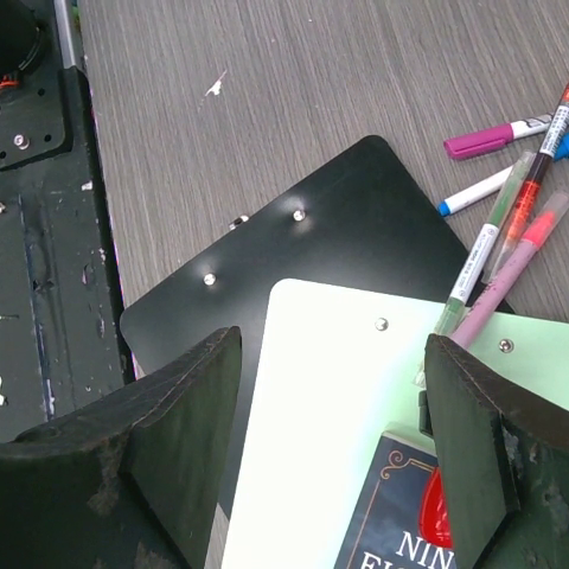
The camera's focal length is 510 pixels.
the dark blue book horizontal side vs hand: right
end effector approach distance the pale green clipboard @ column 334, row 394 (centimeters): 6.5
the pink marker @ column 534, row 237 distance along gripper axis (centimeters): 12.8
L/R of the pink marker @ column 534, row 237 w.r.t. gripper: right
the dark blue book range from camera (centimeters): 28.0
